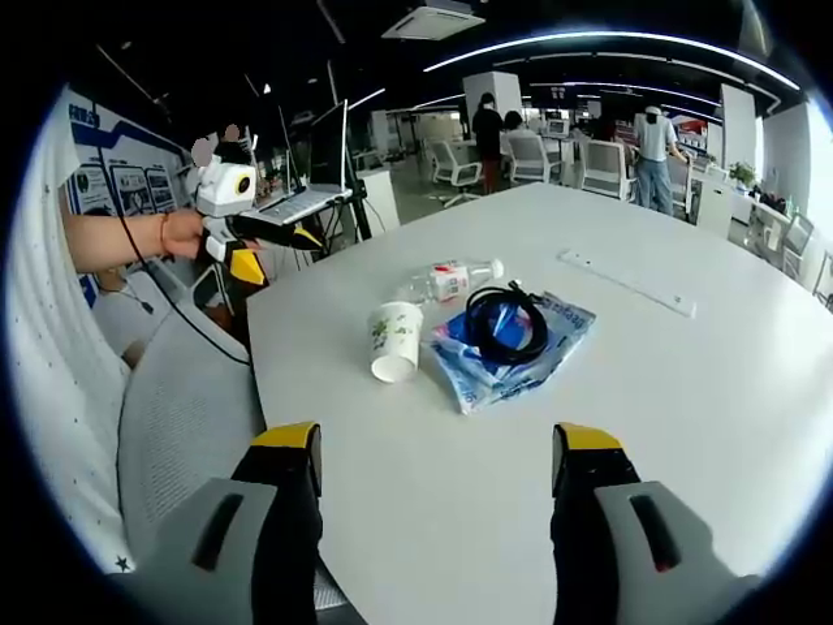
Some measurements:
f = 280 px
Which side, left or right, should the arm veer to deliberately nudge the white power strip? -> right
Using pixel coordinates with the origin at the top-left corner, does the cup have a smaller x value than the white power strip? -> yes
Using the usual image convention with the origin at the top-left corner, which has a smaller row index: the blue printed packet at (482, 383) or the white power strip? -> the white power strip
